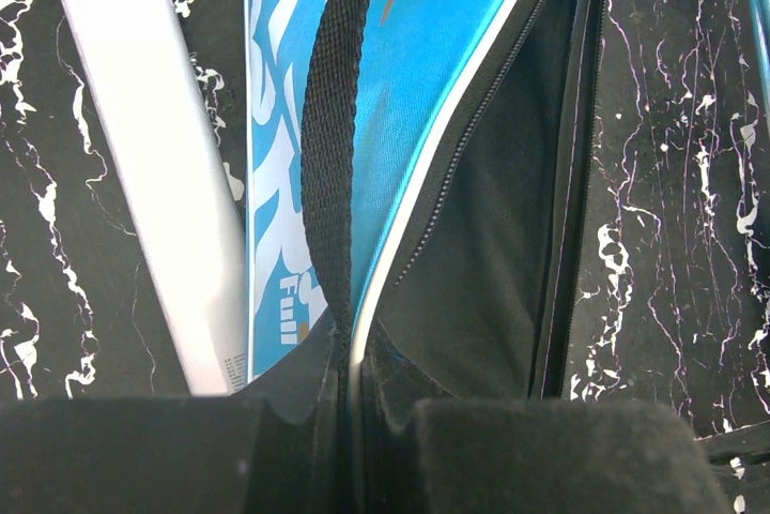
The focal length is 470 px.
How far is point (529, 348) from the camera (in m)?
0.383
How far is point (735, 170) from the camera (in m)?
0.395
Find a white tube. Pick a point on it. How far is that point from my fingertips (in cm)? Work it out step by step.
Where the fingertips would meet: at (351, 316), depth ≈ 14.9 cm
White tube: at (128, 38), depth ≈ 31.1 cm
Forward = object depth - fingertip depth = 31.1 - 14.9 = 16.2 cm
Right of the fingertips ≈ -15.3 cm
Down from the fingertips ≈ -16.9 cm
Distance = sqrt(forward^2 + right^2 + down^2) = sqrt(16.2^2 + (-15.3)^2 + (-16.9)^2) = 28.0 cm
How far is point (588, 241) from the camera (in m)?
0.382
